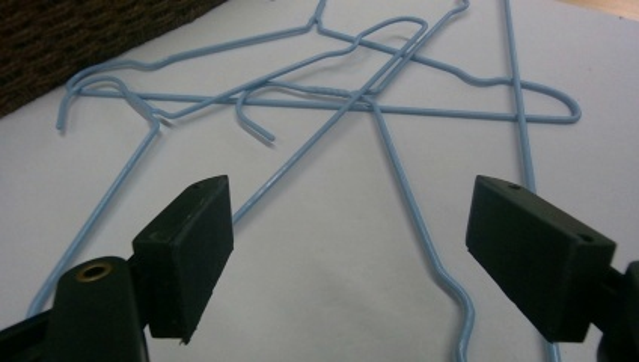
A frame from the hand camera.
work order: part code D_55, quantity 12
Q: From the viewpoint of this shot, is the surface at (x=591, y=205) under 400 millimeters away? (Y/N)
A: Y
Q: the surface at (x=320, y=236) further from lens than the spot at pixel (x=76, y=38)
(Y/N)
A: N
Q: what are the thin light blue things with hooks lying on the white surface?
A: wire hangers
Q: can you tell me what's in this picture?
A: a robot gripper's two black fingers are over a white surface with some overlapping blue wire hangers, and there's a dark brown woven thing in the top left corner.
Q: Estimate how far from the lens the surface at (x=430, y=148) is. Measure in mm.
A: 213
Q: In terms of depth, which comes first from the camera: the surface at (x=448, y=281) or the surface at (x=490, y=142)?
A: surface at (x=448, y=281)
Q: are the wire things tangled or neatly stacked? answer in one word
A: tangled
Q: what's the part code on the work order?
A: the part code is D_55.
